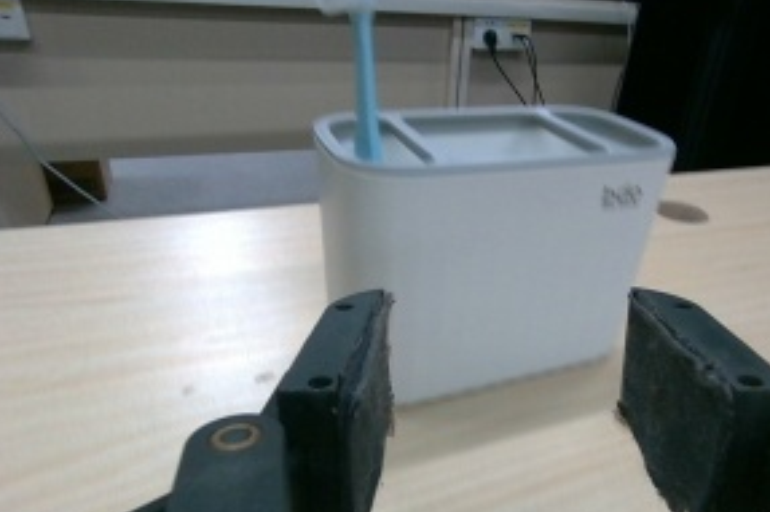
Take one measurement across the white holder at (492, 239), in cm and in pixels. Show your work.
True span ≈ 13.0 cm
Opposite edges: (492, 109), (512, 379)
Span in the image = sqrt((512 - 492)^2 + (379 - 109)^2) = 271 px
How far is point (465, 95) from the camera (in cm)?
163.8
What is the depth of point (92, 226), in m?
0.394
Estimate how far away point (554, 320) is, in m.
0.267
